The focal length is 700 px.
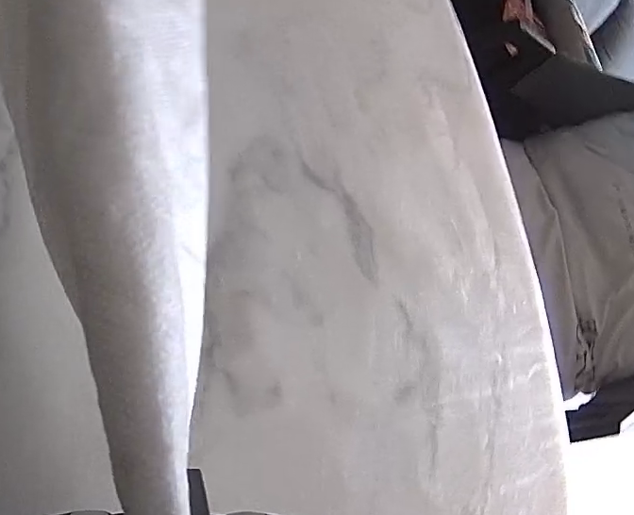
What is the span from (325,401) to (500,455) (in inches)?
5.16

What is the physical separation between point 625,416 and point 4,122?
79.6 cm

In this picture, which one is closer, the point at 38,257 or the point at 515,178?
the point at 38,257

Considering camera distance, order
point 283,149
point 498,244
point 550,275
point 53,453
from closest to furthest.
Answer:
point 53,453 < point 283,149 < point 498,244 < point 550,275

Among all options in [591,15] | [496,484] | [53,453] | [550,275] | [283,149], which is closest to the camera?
[53,453]

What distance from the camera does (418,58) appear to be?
0.384 metres

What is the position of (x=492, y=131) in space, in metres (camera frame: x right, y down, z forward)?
(0.111, -0.078, 0.427)

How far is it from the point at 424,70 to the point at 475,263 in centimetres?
11.1

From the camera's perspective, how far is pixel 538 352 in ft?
1.289

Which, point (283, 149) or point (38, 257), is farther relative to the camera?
point (283, 149)

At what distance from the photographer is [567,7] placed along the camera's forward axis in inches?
45.53

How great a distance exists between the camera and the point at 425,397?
0.302 meters

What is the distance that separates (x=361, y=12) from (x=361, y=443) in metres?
0.218

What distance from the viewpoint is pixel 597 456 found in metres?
2.406

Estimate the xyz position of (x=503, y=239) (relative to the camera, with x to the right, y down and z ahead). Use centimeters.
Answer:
(10.8, -1.2, 39.6)

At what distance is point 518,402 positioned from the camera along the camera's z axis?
1.189ft

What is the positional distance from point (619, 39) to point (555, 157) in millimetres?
1047

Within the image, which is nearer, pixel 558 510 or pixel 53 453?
pixel 53 453

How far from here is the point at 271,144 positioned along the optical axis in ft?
0.893

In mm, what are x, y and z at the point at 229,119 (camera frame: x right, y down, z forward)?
(-32, -52, 261)

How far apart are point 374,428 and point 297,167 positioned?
0.107 metres

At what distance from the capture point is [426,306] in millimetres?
320

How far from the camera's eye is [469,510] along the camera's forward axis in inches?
12.13
